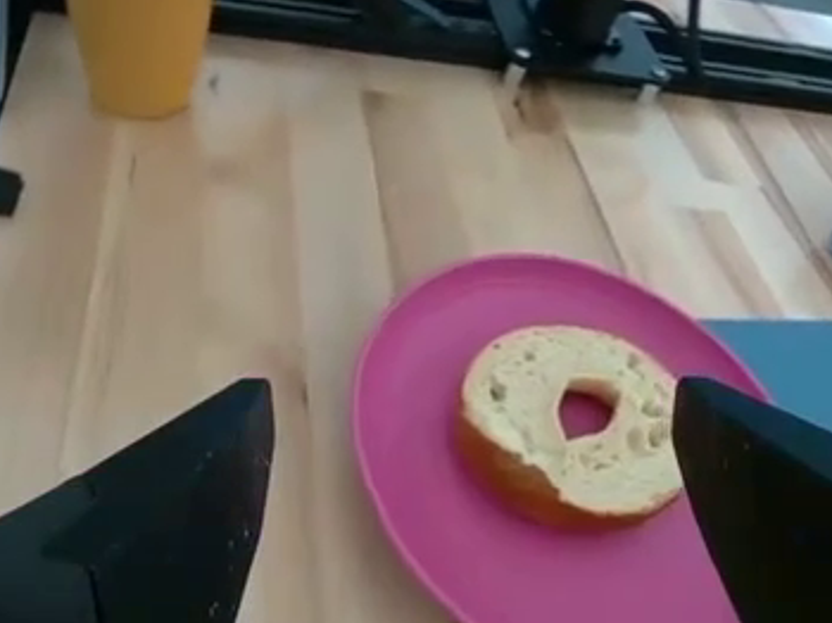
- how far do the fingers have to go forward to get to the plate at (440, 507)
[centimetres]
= 14.7
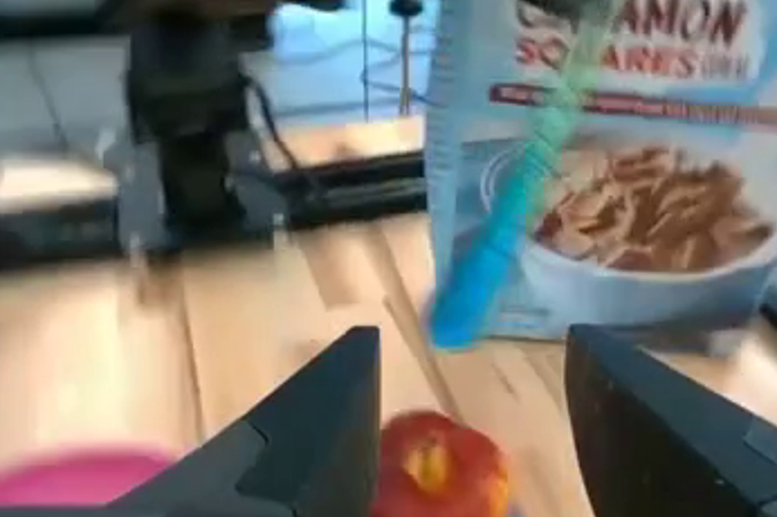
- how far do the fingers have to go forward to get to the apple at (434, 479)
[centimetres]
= 14.8
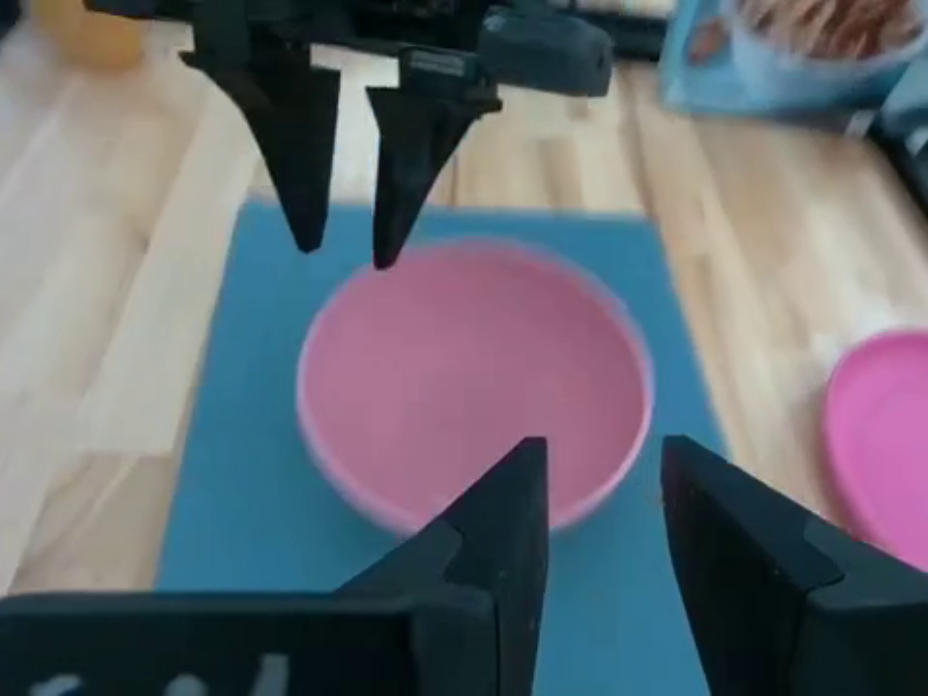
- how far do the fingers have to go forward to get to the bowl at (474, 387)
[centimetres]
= 18.6
